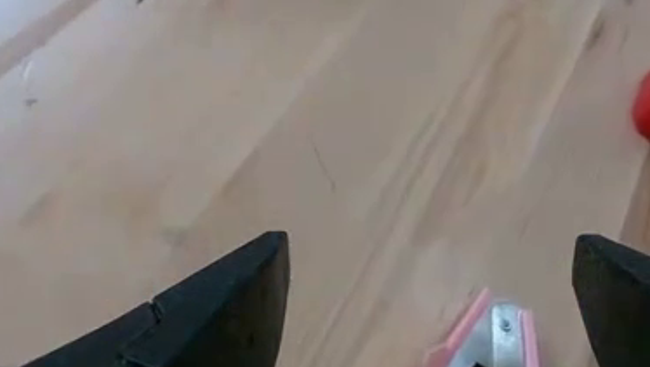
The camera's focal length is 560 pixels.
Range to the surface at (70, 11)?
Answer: Roughly 9.1 in.
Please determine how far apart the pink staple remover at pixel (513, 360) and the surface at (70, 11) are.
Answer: The distance is about 8.2 in.
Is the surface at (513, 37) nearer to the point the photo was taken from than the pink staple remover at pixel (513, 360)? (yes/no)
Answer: No
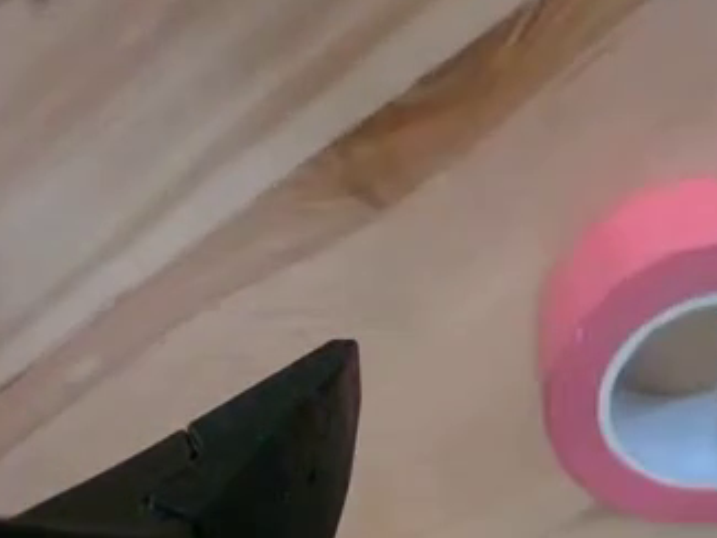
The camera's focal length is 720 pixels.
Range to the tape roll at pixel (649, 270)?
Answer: Roughly 4.2 in.
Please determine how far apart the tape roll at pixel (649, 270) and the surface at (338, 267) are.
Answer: The distance is about 2.4 in.
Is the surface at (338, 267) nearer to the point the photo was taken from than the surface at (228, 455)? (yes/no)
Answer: No
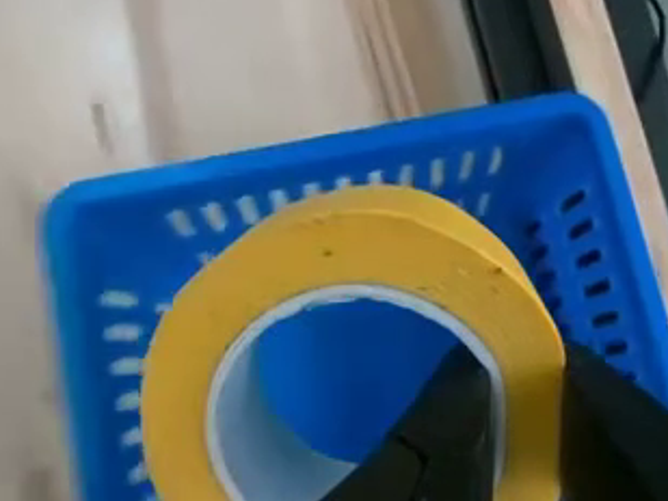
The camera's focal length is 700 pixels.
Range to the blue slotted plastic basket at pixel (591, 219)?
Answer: Roughly 5.8 in.
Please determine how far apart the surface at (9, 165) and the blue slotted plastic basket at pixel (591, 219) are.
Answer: The distance is about 5.9 in.
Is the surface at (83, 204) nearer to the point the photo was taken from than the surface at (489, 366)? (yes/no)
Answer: No
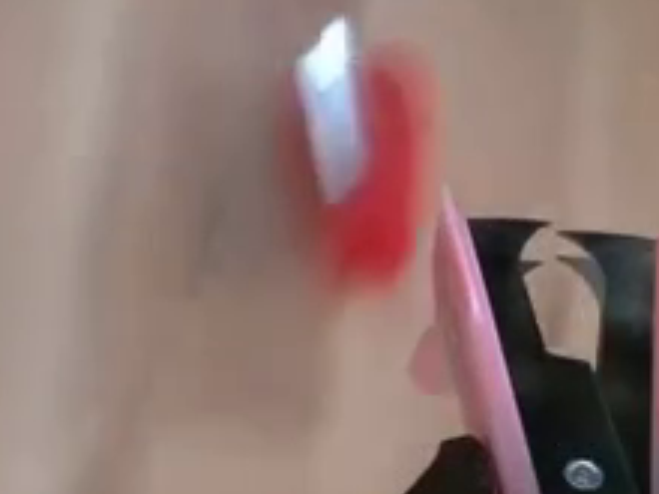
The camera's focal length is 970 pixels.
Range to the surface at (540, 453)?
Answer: Roughly 4.0 in.
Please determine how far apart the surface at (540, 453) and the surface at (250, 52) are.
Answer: The distance is about 4.5 in.
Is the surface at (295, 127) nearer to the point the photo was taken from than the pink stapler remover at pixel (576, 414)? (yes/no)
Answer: No
